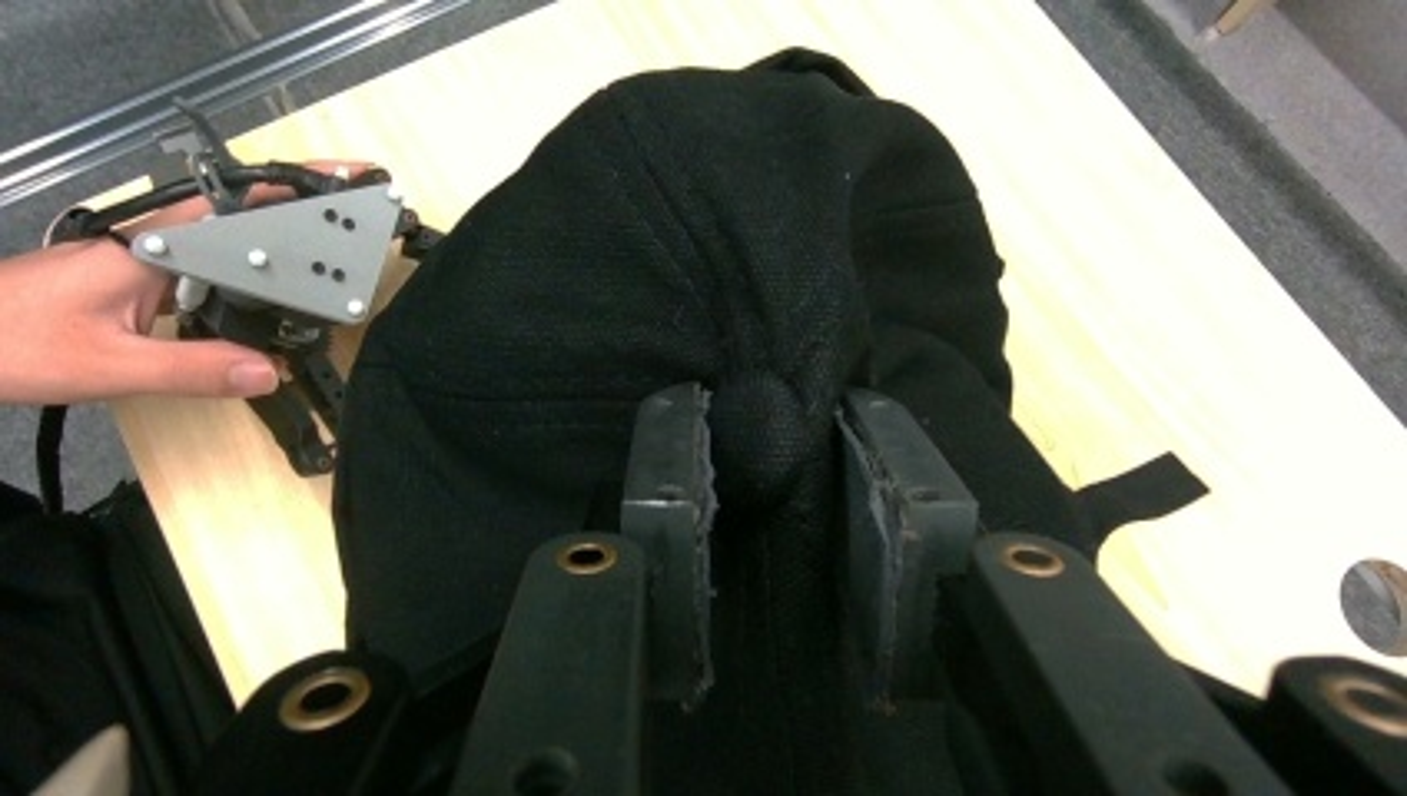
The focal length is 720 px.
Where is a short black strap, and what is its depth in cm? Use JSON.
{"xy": [1146, 485], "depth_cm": 38.8}
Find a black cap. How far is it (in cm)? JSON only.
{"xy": [698, 283], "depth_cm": 10.5}
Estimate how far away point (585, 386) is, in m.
0.11
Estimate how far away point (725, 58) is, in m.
0.45
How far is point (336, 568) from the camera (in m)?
0.35
